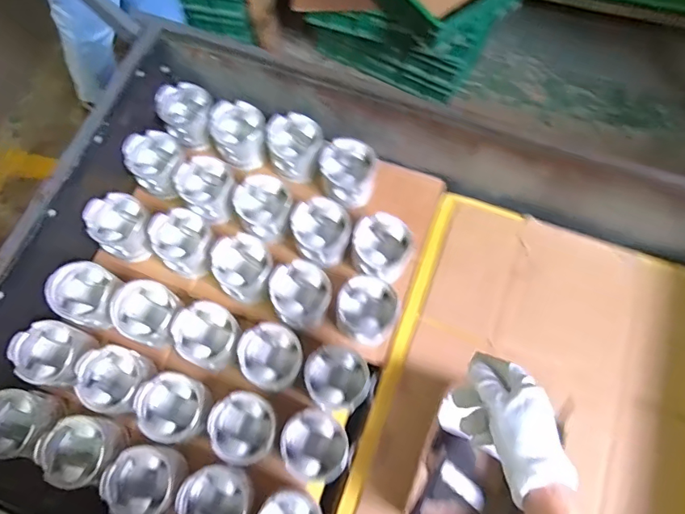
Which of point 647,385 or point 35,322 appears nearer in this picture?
point 35,322

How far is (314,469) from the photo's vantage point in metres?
0.641

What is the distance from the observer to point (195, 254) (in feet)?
2.378

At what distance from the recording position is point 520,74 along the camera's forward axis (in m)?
1.559

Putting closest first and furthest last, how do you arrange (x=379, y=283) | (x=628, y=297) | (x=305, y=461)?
1. (x=305, y=461)
2. (x=379, y=283)
3. (x=628, y=297)

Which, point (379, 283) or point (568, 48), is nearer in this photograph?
point (379, 283)

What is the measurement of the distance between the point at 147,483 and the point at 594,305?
29.48 inches

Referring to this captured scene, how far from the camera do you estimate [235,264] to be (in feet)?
2.438

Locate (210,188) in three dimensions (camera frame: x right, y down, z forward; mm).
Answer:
(-228, -117, 800)

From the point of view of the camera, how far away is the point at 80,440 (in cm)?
66.9

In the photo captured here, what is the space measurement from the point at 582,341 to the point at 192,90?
0.789m

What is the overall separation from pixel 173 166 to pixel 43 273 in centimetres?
25.0

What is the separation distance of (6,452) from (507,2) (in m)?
1.393

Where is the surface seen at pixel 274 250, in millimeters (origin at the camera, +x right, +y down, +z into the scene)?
(-114, -10, 777)

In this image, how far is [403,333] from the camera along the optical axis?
765mm

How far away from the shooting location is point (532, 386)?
449mm

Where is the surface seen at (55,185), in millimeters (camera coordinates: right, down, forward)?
(-408, -102, 653)

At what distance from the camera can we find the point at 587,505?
2.244ft

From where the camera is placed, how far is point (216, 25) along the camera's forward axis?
1338 mm

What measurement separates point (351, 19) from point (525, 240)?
0.830 m

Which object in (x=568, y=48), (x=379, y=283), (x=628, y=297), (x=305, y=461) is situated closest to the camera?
(x=305, y=461)

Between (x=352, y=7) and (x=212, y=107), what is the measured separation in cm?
68.7
